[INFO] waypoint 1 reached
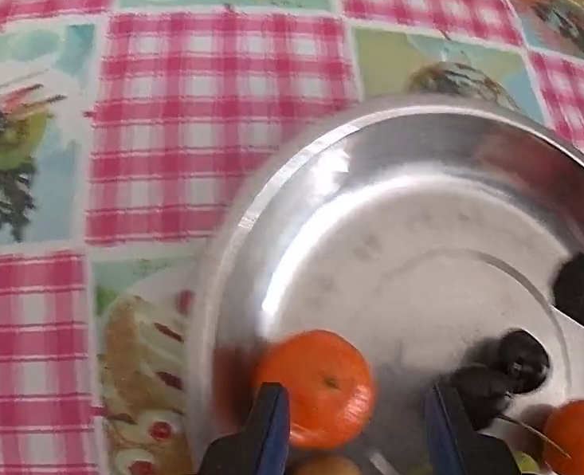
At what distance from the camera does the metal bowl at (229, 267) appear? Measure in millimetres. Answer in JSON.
{"result_mm": 160}
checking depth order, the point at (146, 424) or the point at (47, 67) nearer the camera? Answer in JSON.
{"result": "point at (146, 424)"}
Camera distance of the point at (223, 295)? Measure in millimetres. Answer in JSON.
{"result_mm": 156}
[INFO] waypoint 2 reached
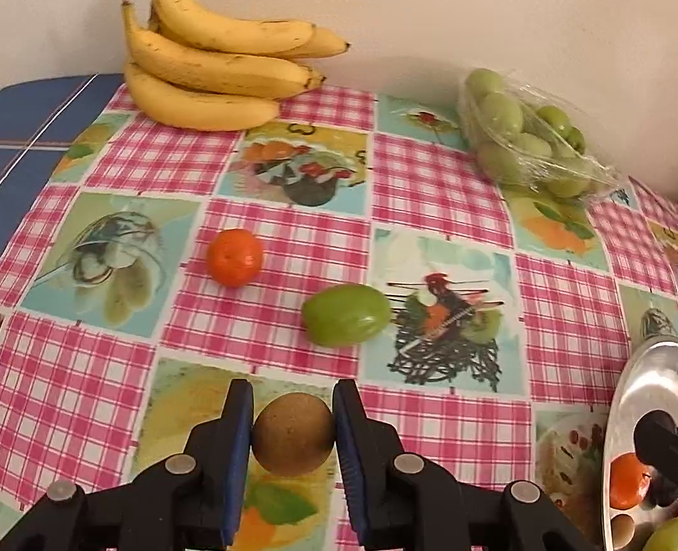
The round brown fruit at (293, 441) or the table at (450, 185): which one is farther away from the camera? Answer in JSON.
{"result": "table"}
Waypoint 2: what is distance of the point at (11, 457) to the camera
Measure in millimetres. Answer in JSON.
{"result_mm": 158}
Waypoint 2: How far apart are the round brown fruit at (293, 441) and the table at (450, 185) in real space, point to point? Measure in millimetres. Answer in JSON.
{"result_mm": 295}
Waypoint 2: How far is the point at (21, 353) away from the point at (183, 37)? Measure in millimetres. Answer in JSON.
{"result_mm": 301}
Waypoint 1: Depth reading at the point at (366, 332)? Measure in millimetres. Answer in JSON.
{"result_mm": 192}
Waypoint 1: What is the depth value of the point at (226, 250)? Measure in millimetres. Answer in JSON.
{"result_mm": 160}
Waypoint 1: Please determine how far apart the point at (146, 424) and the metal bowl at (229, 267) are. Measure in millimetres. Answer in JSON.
{"result_mm": 67}
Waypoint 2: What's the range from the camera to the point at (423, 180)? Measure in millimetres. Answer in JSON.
{"result_mm": 336}
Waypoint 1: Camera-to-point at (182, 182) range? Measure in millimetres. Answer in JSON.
{"result_mm": 201}
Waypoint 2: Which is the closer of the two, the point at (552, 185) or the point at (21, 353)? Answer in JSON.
{"result": "point at (21, 353)"}
